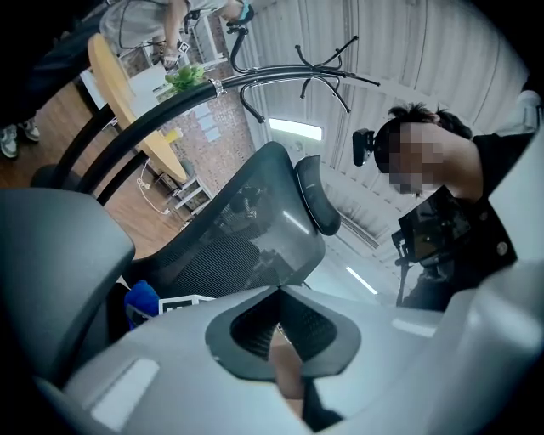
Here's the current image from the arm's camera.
Need depth of point (x=390, y=190) from the camera. Reply in plain English.
The depth is 5.5 ft.
What's nearer the camera in this picture, point (x=242, y=209) or point (x=358, y=188)? Reply in plain English.
It's point (x=242, y=209).
Is point (x=237, y=182) nearer to the camera than point (x=392, y=254), or the other way round? Reply in plain English.
It looks like point (x=237, y=182) is nearer.
Can you tell how far point (x=322, y=157) is from the camera? Reply in plain English.
Depth: 8.1 ft.
Depth to point (x=169, y=222), please. Reply in plain English.
The depth is 5.6 ft.
